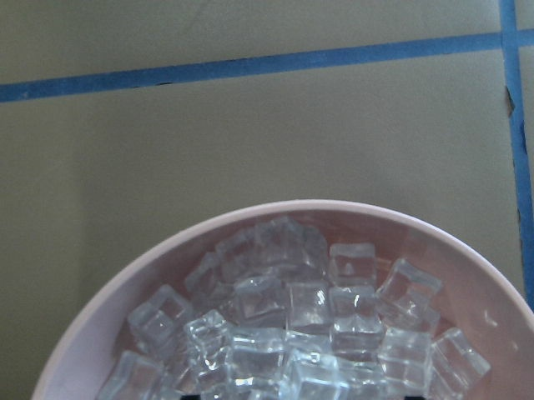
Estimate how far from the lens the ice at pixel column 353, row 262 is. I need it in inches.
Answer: The depth is 7.2 inches.
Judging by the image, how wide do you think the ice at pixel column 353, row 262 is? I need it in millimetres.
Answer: Approximately 23 millimetres.
